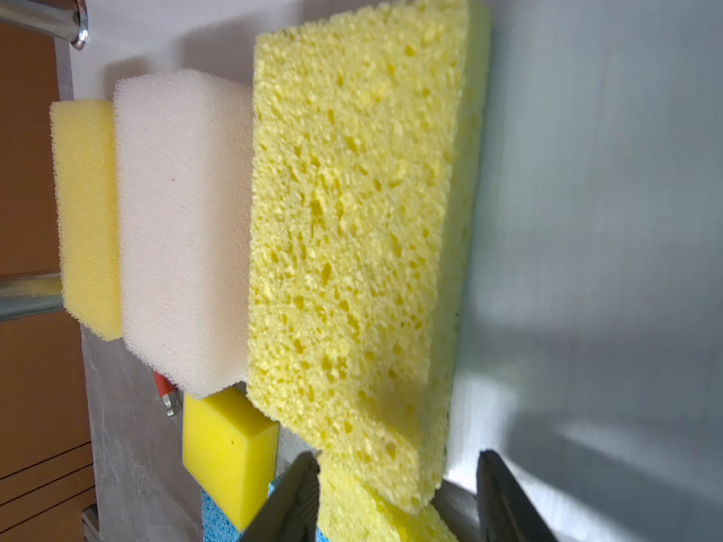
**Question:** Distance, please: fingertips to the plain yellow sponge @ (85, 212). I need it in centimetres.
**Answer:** 19.6

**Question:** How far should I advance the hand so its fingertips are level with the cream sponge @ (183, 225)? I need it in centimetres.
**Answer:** 6.2

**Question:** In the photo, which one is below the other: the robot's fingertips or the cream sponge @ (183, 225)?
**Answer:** the robot's fingertips

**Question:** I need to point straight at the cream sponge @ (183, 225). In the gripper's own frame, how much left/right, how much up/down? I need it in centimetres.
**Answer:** 7.4 to the left and 3.8 up

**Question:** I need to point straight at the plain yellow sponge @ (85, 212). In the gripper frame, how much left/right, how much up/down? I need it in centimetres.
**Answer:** 15.5 to the left and 2.2 up

